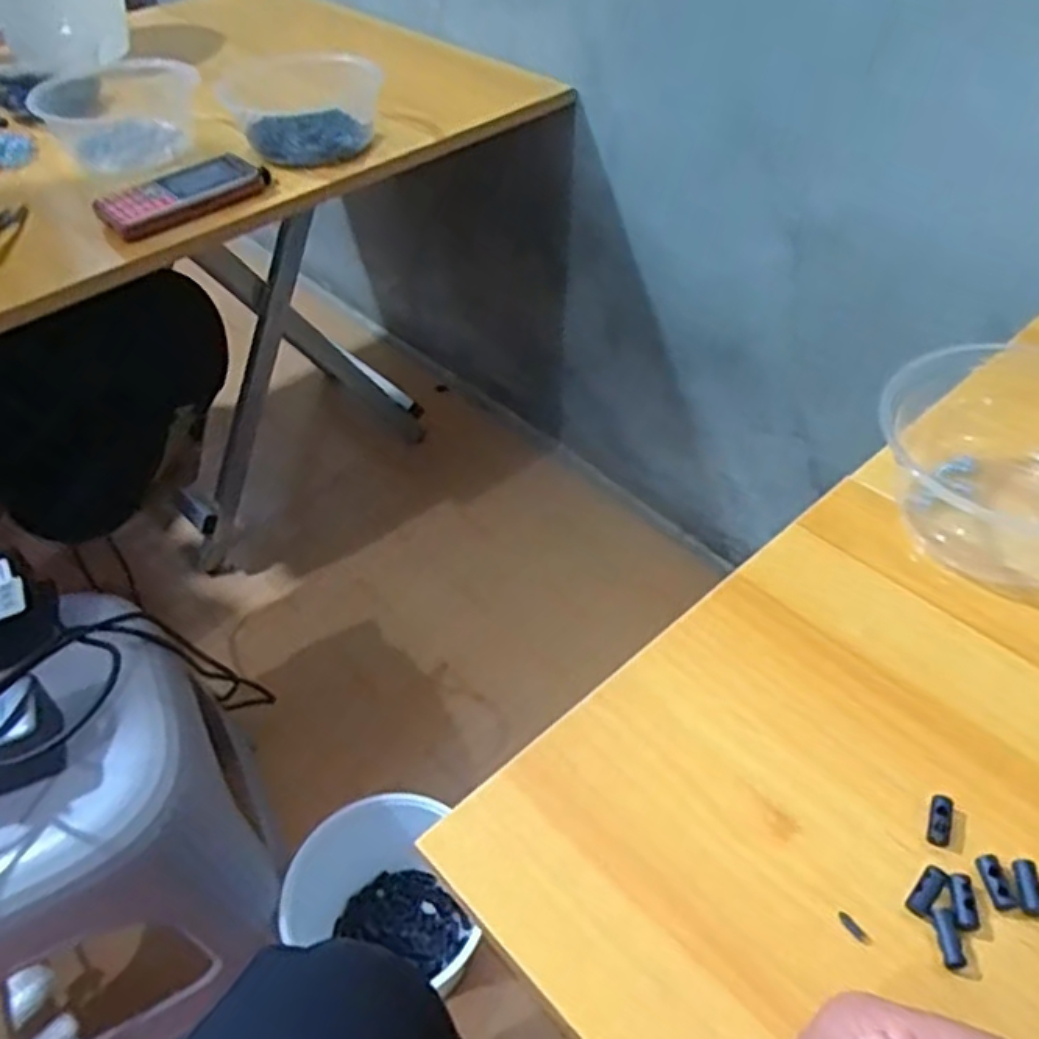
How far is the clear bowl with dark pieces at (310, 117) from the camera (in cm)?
80.1
